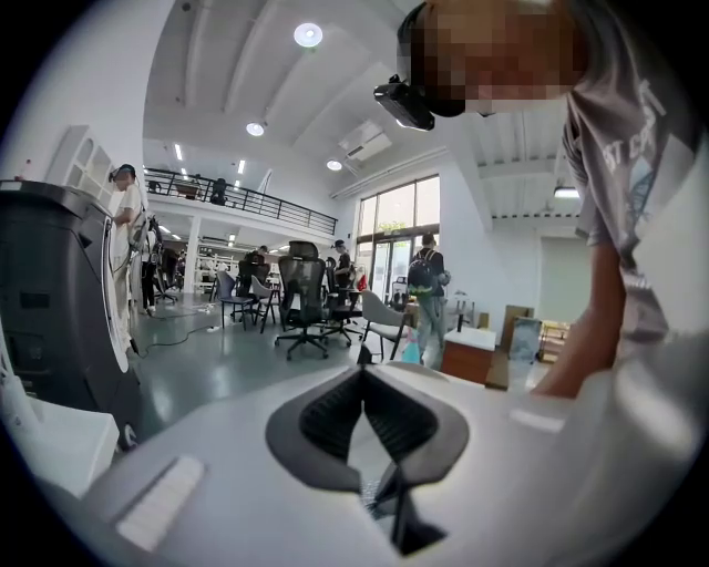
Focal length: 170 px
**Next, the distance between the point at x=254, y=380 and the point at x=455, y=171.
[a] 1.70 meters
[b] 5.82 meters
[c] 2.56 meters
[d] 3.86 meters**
[b]

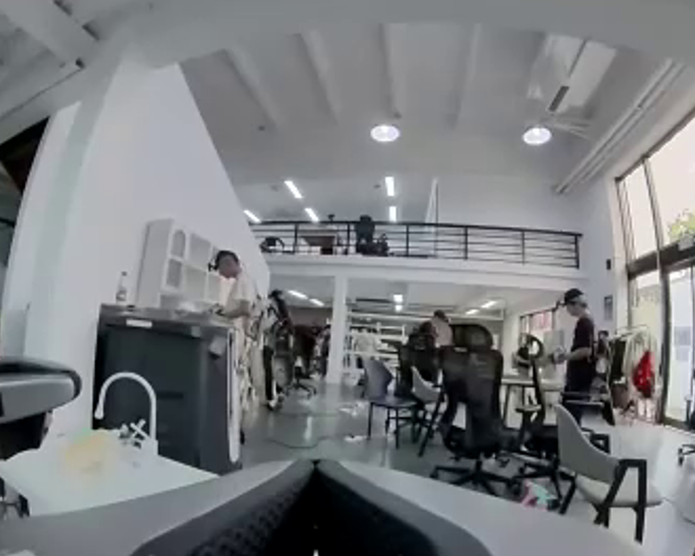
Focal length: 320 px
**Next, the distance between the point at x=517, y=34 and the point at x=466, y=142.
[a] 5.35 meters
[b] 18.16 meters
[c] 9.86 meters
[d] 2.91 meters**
[d]

